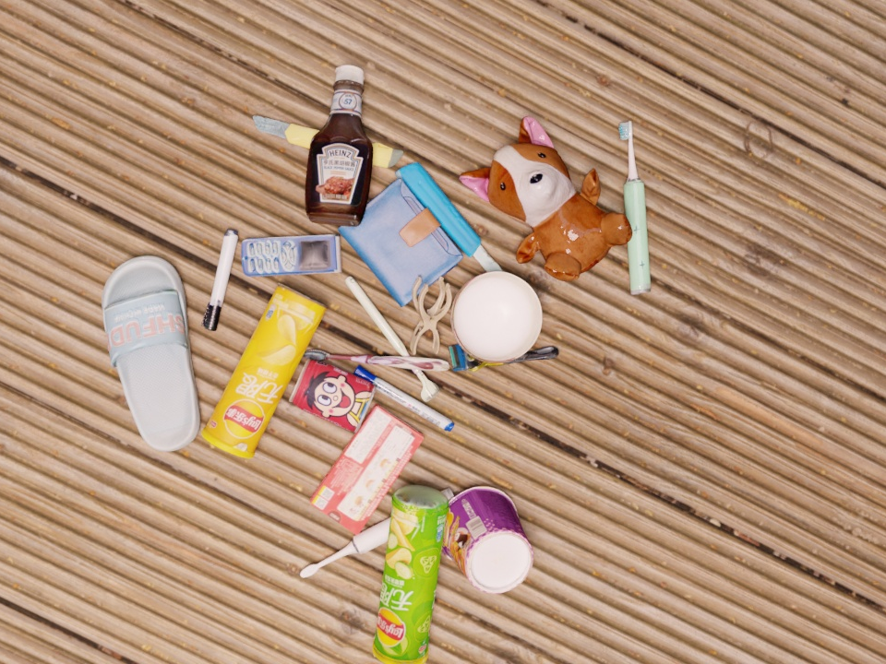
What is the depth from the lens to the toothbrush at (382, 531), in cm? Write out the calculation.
Edge pixels: (298, 575), (452, 497)
Real span parallel to the image plane: about 22.0 cm
Apparent span = sqrt((452 - 298)^2 + (575 - 497)^2) = 173 px
Focal length: about 850 px
Depth = focal length * real span / apparent span = 850 * 22.0 / 173 = 108.1 cm
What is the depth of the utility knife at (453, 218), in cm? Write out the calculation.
Edge pixels: (405, 165), (496, 271)
Real span parallel to the image plane: about 17.8 cm
Apparent span = sqrt((496 - 405)^2 + (271 - 165)^2) = 140 px
Depth = focal length * real span / apparent span = 850 * 17.8 / 140 = 108.1 cm
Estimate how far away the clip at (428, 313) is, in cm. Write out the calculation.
Edge pixels: (442, 277), (435, 354)
Real span parallel to the image plane: about 9.7 cm
Apparent span = sqrt((442 - 435)^2 + (354 - 277)^2) = 77 px
Depth = focal length * real span / apparent span = 850 * 9.7 / 77 = 107.1 cm
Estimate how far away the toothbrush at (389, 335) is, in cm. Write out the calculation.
Edge pixels: (349, 275), (431, 399)
Real span parallel to the image plane: about 19.0 cm
Apparent span = sqrt((431 - 349)^2 + (399 - 275)^2) = 149 px
Depth = focal length * real span / apparent span = 850 * 19.0 / 149 = 108.4 cm
